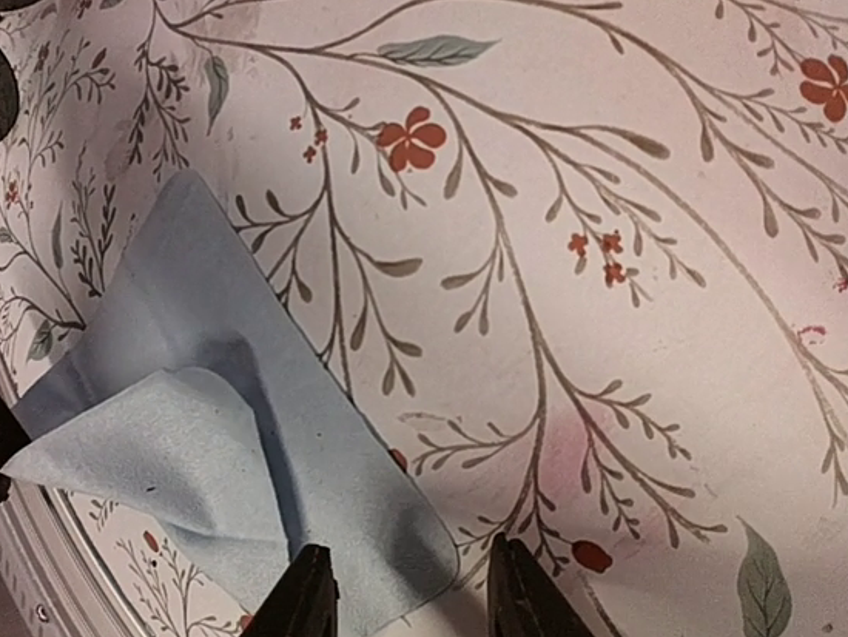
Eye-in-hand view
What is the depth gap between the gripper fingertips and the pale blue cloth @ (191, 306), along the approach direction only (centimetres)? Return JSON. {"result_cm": 6.3}
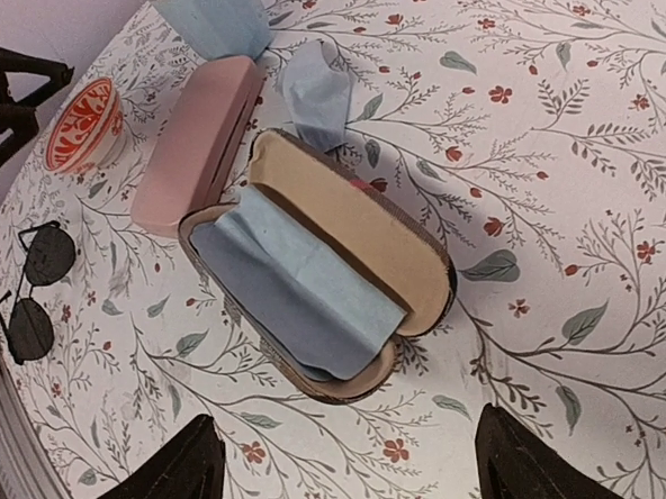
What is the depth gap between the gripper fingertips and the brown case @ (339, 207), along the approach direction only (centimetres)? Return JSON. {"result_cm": 13.2}
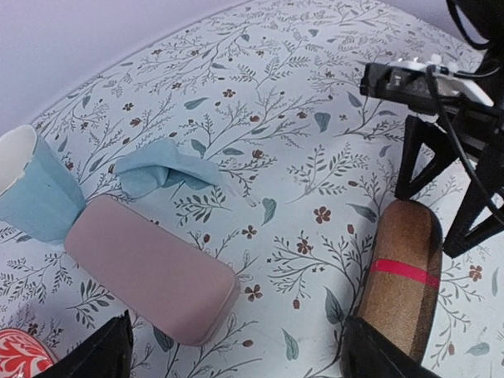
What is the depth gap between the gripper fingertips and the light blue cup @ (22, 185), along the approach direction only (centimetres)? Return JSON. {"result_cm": 9.7}
